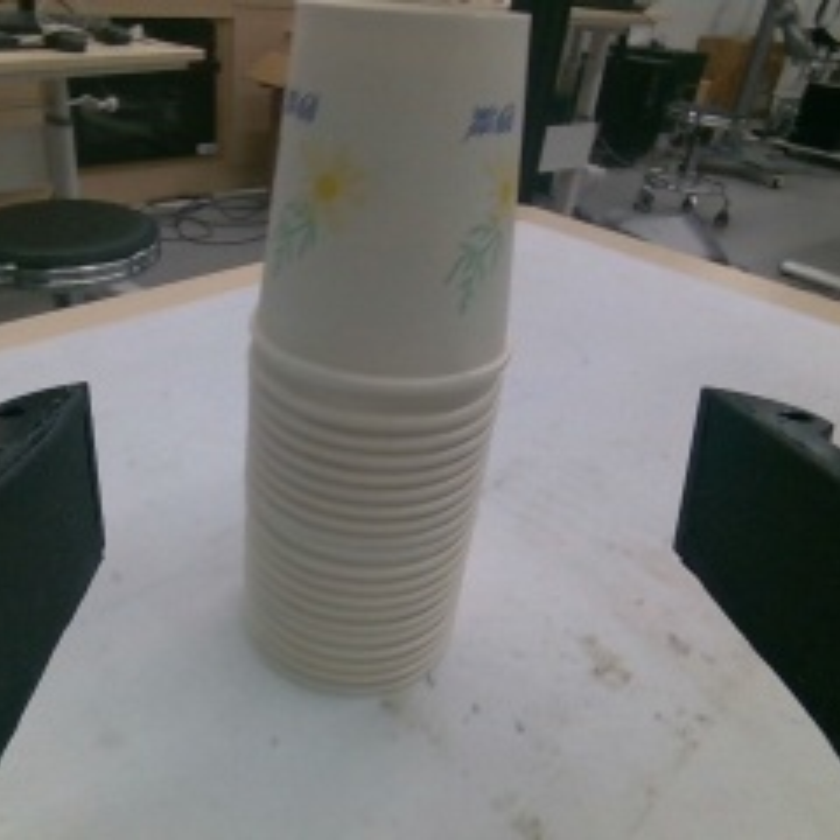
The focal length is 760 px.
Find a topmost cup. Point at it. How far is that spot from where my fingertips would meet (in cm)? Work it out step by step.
Where the fingertips would meet: pixel (392, 461), depth ≈ 11.2 cm
Topmost cup: pixel (400, 113), depth ≈ 15.7 cm
Ahead = object depth - fingertip depth = 15.7 - 11.2 = 4.5 cm
Right of the fingertips ≈ 0.6 cm
Down from the fingertips ≈ -6.9 cm
Straight-line distance = √(ahead² + right² + down²) = √(4.5² + 0.6² + (-6.9)²) = 8.3 cm
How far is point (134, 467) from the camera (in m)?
0.329
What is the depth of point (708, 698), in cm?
24.3
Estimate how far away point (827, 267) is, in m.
2.603
